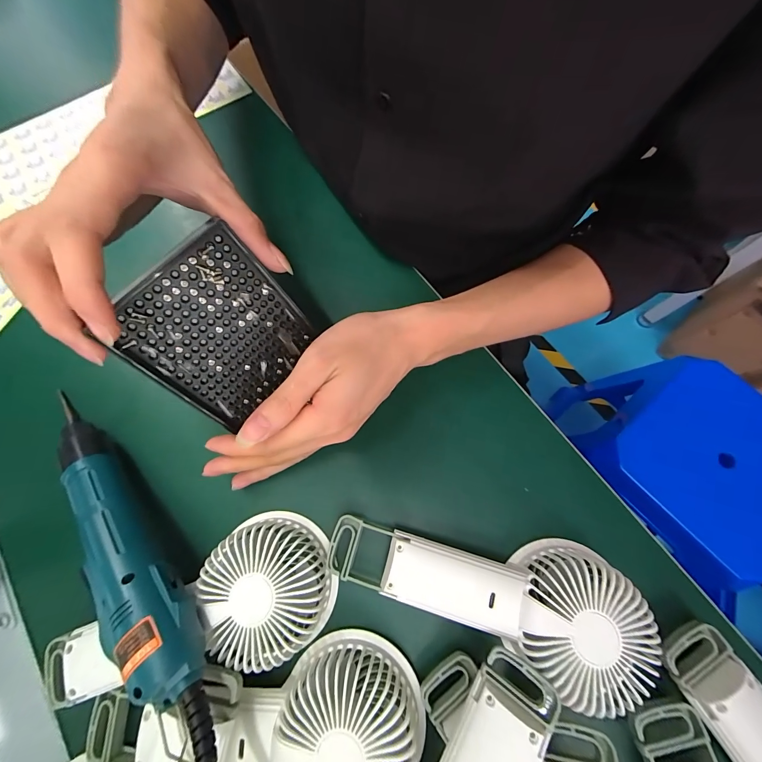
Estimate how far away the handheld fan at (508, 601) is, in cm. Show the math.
Opposite edges: (341, 516), (650, 691)
Real size ≈ 22.9 cm
Size in pixels = √((650 - 341)² + (691 - 516)²) = 355 px
Focal length ≈ 330 px
Distance from the camera = focal length · real size / size in pixels = 330 · 22.9 / 355 = 21.3 cm
